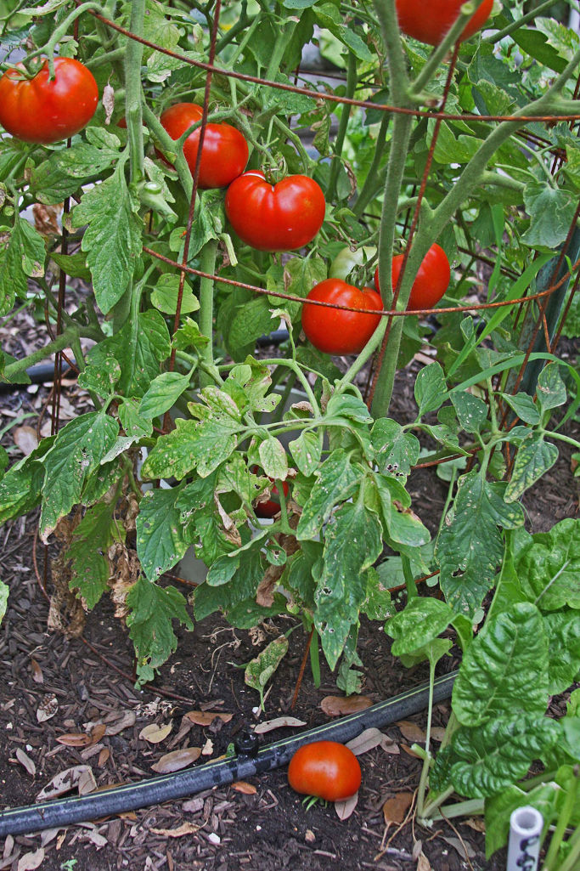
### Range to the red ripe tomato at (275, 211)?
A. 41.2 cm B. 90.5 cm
B

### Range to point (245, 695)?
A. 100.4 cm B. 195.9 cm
A

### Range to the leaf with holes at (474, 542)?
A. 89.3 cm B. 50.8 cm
A

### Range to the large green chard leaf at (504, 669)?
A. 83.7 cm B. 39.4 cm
A

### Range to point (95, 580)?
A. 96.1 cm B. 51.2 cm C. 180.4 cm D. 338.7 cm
A

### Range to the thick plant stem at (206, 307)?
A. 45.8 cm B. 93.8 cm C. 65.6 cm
B

